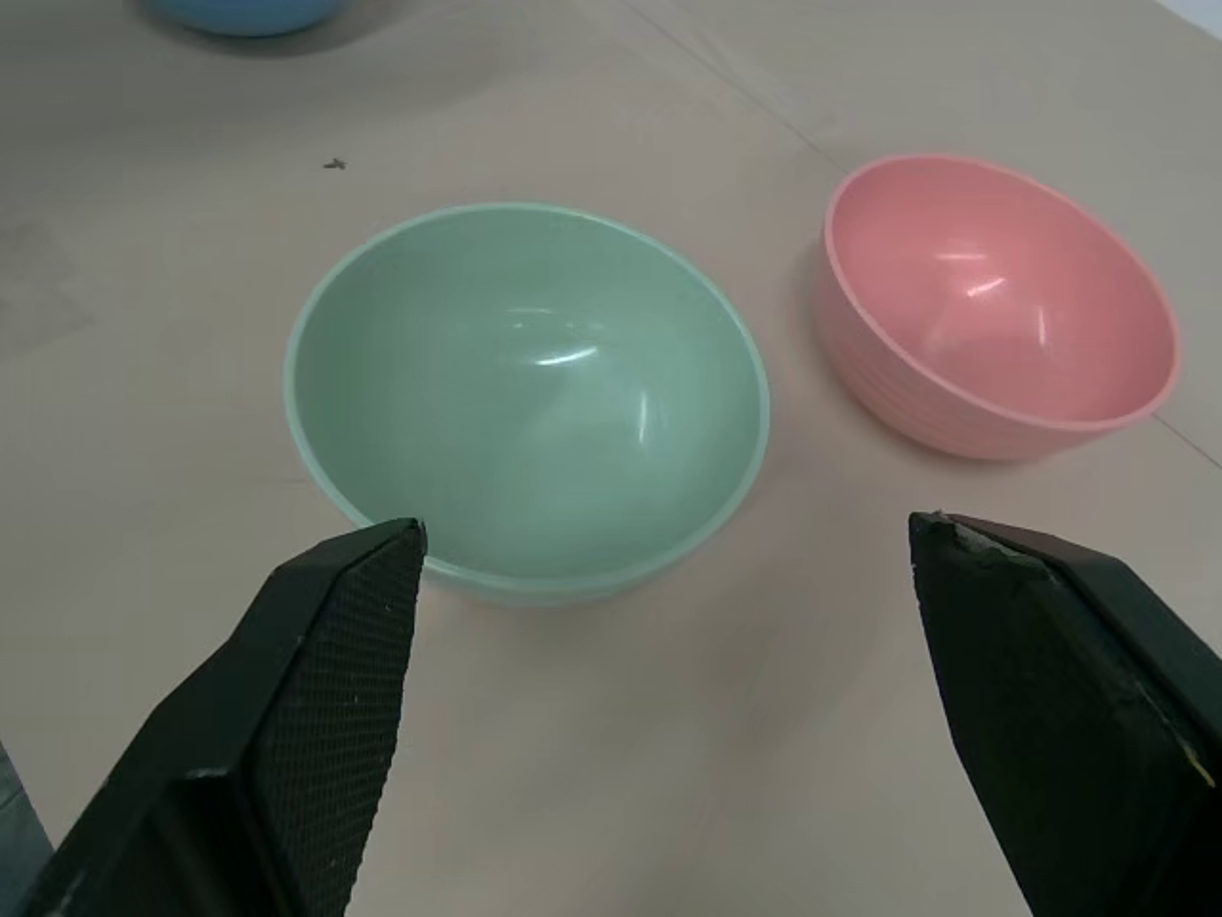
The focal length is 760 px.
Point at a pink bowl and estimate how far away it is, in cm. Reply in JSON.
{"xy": [990, 319], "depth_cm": 31.4}
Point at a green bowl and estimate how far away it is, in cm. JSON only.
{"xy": [520, 377], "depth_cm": 25.3}
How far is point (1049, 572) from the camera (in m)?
0.073
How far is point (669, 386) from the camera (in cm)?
25.0
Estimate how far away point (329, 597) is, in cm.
7.3
